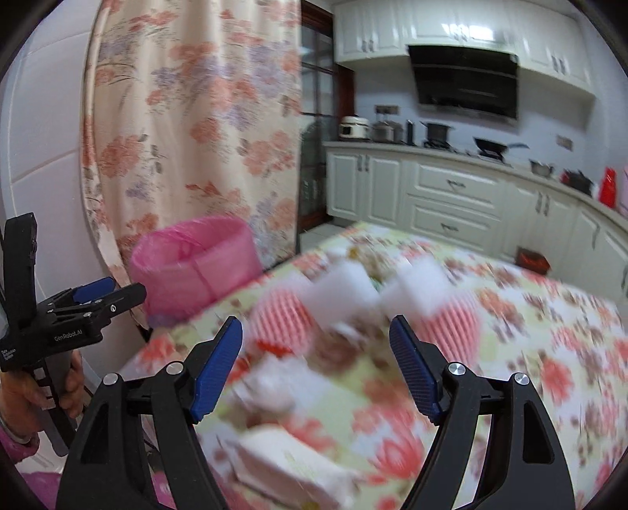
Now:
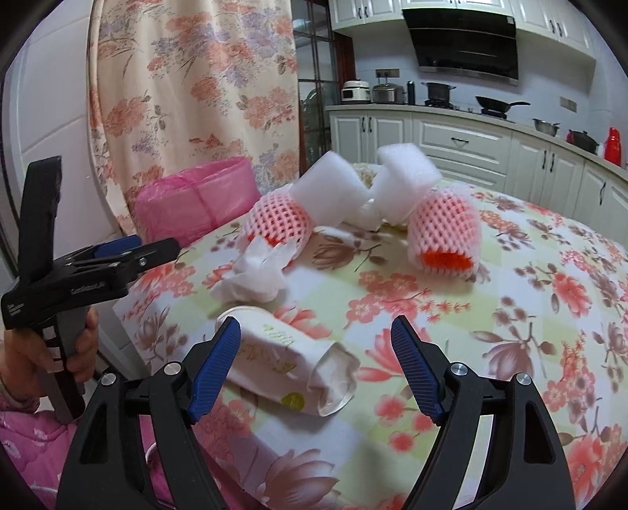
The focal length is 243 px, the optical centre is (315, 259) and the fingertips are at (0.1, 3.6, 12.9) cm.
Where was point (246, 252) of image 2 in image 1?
[259, 373]
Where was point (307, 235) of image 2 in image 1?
[313, 338]
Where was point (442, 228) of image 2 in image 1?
[447, 346]
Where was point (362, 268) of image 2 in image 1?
[366, 376]
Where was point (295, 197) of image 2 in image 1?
[302, 300]
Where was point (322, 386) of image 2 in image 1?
[336, 503]
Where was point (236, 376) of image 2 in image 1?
[256, 483]
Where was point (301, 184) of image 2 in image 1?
[309, 289]
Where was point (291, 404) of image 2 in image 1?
[308, 508]
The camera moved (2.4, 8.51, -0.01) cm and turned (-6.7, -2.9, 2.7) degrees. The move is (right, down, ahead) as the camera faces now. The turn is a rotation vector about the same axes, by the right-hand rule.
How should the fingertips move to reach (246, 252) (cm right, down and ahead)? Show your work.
In image 1: (259, 373)
Lens distortion: too large to triangulate
Depth ≈ 20.8 cm
Right of the camera ≈ -6.1 cm
Down from the camera ≈ -0.6 cm
From the fingertips = (right, down, depth) − fingertips = (-6.1, -0.6, 20.8) − (0.1, 3.6, 12.9) = (-6.2, -4.2, 7.9) cm
Is that point where the fingertips would close? no
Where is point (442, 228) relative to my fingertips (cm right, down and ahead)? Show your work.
In image 1: (447, 346)
Lens distortion: too large to triangulate
Depth ≈ 20.6 cm
Right of the camera ≈ 12.1 cm
Down from the camera ≈ -3.0 cm
From the fingertips = (right, down, depth) − fingertips = (12.1, -3.0, 20.6) − (0.1, 3.6, 12.9) = (12.0, -6.6, 7.7) cm
Is that point where the fingertips would close? no
